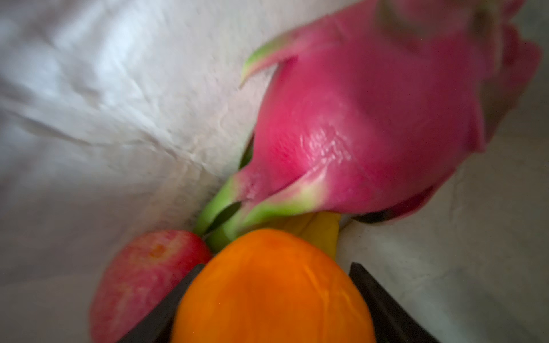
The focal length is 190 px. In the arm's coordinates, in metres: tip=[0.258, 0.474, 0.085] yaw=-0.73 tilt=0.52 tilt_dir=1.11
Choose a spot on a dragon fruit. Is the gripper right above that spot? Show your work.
Dragon fruit: at (371, 118)
Where the gripper would land: (275, 275)
Gap right in the image: about 0.033 m
Gap up in the image: about 0.062 m
Image right, in the arm's axes = (cos(yaw), sin(yaw)) = (cos(-0.73), sin(-0.73)) = (0.745, -0.667)
Image up, in the arm's axes = (-sin(yaw), cos(yaw)) = (0.667, 0.745)
Move = gap right * image right + gap up * image up = 0.033 * (0.745, -0.667) + 0.062 * (0.667, 0.745) = (0.066, 0.024) m
Target = tip + move = (0.258, 0.474) + (0.066, 0.024) = (0.324, 0.498) m
Length of the move = sqrt(0.066^2 + 0.024^2) = 0.070 m
Lined up (within 0.02 m)? 0.070 >= 0.02, so no
